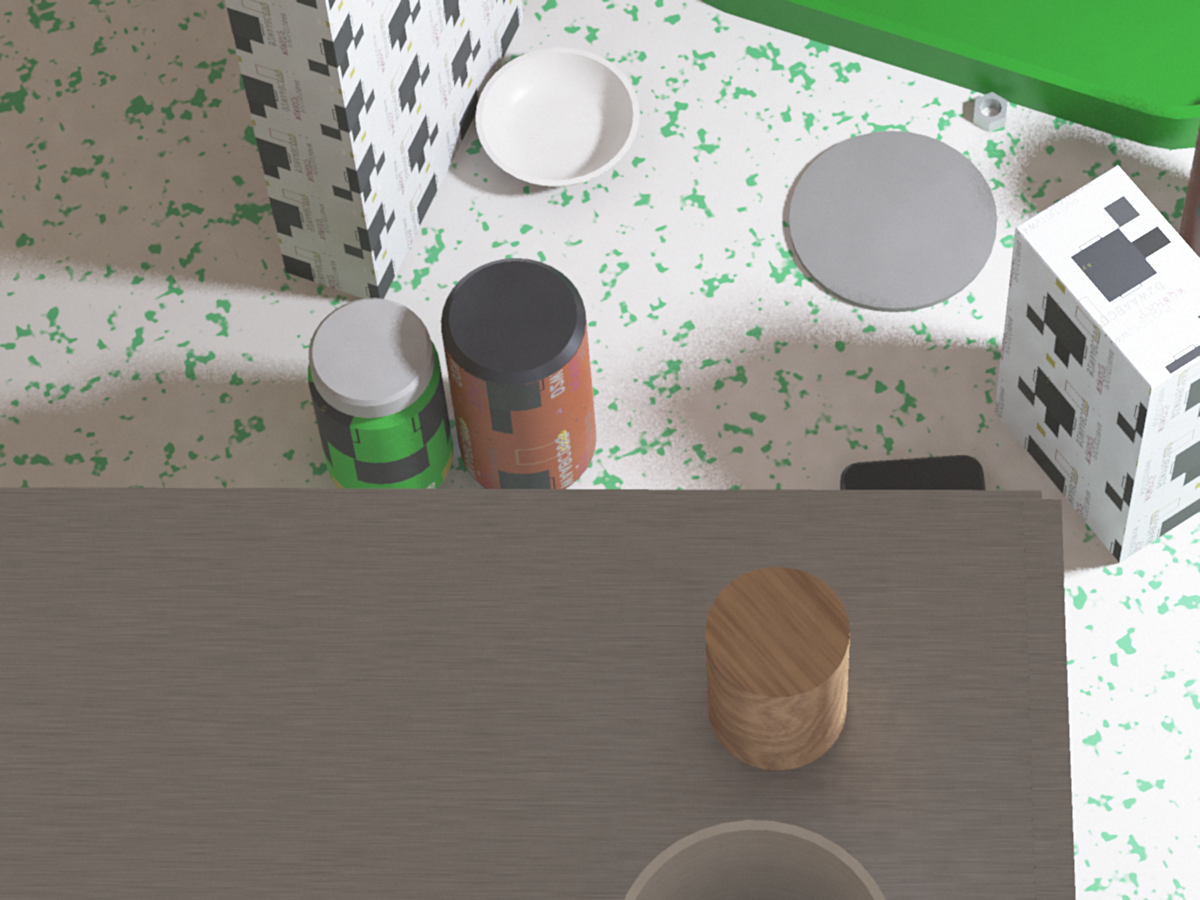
**Question:** how much behind point (1151,372) is the nut at (990,103)
**Answer:** 0.26 meters

**Question:** how much behind the cylinder at (777,667) is the coaster at (893,221)
**Answer:** 0.70 meters

**Question:** Which one's further back, point (214,770) or point (428,214)?
**Answer:** Point (428,214)

